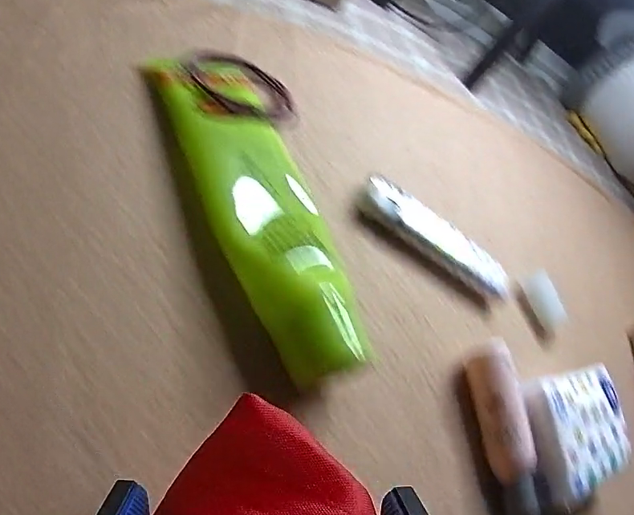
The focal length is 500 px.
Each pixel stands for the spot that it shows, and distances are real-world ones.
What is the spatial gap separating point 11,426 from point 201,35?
202 millimetres

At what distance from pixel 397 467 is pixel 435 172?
0.16 meters

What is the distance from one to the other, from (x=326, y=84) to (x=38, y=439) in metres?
0.22

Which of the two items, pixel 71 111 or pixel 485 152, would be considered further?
pixel 485 152

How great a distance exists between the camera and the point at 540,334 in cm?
24.6

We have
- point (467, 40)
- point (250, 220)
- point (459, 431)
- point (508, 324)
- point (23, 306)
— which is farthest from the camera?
point (467, 40)

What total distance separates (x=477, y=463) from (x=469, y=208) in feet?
0.46

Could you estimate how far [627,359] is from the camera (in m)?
0.30

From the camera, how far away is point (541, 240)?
29.4 cm

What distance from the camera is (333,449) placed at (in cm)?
15.4

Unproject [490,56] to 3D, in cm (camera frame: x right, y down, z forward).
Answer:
(13.5, -16.1, 34.8)

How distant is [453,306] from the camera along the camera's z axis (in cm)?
21.8

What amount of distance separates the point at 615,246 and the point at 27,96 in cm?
42.3

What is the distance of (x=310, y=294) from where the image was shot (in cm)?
15.0

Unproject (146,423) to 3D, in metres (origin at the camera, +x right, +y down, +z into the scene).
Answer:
(-0.049, 0.047, 0.129)

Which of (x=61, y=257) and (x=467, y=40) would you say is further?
(x=467, y=40)

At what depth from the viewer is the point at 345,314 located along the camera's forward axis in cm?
15.3

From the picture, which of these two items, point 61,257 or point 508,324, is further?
point 508,324

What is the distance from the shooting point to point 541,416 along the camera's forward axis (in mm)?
181

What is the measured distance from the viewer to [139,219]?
162 millimetres

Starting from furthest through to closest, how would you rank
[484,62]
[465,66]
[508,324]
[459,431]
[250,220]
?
1. [465,66]
2. [484,62]
3. [508,324]
4. [459,431]
5. [250,220]

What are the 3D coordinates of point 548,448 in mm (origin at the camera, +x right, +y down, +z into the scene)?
(96, 72, 175)

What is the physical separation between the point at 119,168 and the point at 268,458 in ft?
0.39
